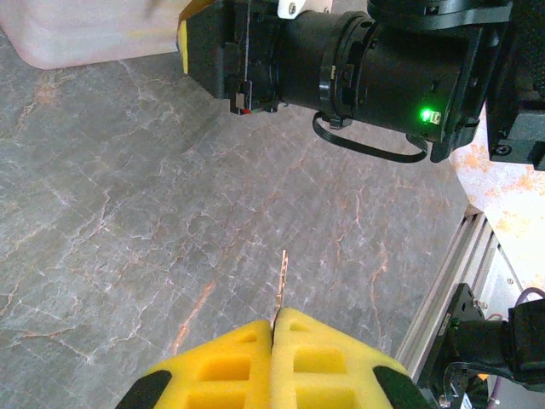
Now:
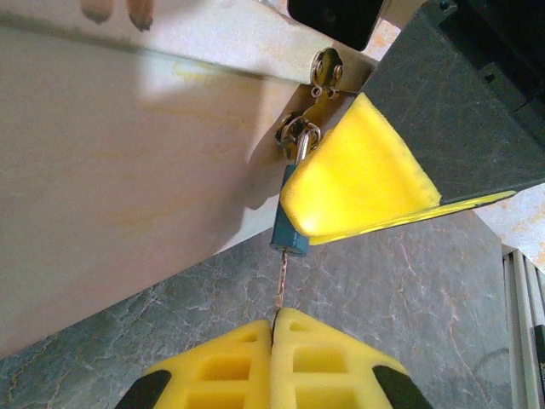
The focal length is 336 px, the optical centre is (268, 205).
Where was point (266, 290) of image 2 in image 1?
[206, 227]
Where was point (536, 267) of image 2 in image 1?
[492, 231]
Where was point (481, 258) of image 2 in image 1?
[438, 218]
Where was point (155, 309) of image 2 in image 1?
[102, 235]
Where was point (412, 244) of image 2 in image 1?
[369, 198]
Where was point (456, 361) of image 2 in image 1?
[366, 303]
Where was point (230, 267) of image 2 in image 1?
[177, 204]
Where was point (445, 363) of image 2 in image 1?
[356, 304]
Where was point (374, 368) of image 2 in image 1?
on the gripper
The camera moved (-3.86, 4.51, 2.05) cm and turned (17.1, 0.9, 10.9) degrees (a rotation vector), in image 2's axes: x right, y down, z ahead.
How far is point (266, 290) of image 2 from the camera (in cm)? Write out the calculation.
Same point in image 1: (206, 227)
Lens distortion: small
Corrected for the turn = (206, 227) rotated by (-17.1, -0.9, -10.9) degrees = (212, 346)
Disparity in y = 346 - 290 = 56 px
Pixels from centre = 346 - 205 = 141 px
Depth = (focal length * move down - pixels from centre * move ahead) / disparity = (336 * 4.51 - 141 * 2.05) / 56 = (1515.36 - 289.05) / 56 = 1226.31 / 56 = 21.9 cm
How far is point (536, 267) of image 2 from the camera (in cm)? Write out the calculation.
Same point in image 1: (492, 231)
Lens distortion: small
Corrected for the turn = (492, 231) rotated by (-17.1, -0.9, -10.9) degrees = (506, 290)
Disparity in x = 506 - 536 = -30 px
Pixels from centre = 506 - 268 = 238 px
Depth = (focal length * move right - pixels from centre * move ahead) / disparity = (336 * (-3.86) - 238 * 2.05) / (-30) = (-1296.96 - 487.9) / (-30) = -1784.86 / (-30) = 59.5 cm
